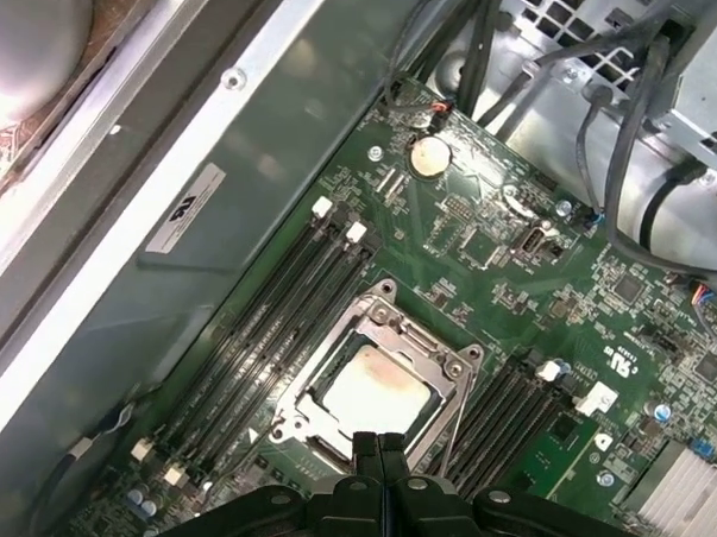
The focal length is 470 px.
Tell me how far into the scene the cpu cover at [441, 368] sits, measured from the camera. Report lengths in centimetres. Digits only.
Answer:
24
Find the distance between pixel [130, 471] and the camera. Report lengths in centimetres. Digits only.
Answer:
24
Guess how far pixel [301, 233] is from the lens. Report lengths in centimetres. Digits only.
Answer:
24
What's the 3D distance the cpu cover at [441, 368] to pixel [681, 460]? Report lengths in centimetres. Digits only.
Answer:
13
Pixel [344, 242] — depth? Report lengths in centimetres. Digits only.
Answer:
23
Work out how far pixel [652, 447] is from the camera's viewpoint. Report lengths in centimetres. Digits only.
Answer:
24
